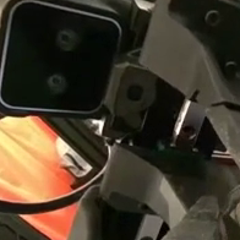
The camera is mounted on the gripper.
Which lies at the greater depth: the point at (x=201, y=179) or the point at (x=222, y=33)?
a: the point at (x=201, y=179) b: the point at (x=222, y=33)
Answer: a: the point at (x=201, y=179)
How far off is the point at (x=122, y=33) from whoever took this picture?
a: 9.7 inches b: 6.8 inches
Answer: b: 6.8 inches
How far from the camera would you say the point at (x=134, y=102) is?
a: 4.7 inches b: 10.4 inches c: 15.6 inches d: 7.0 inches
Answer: d: 7.0 inches
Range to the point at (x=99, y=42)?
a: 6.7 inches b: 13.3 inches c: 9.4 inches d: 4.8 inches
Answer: a: 6.7 inches
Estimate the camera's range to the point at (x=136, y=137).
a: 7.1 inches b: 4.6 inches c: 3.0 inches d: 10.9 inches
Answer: a: 7.1 inches
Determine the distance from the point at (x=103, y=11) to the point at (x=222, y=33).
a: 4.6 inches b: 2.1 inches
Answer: b: 2.1 inches
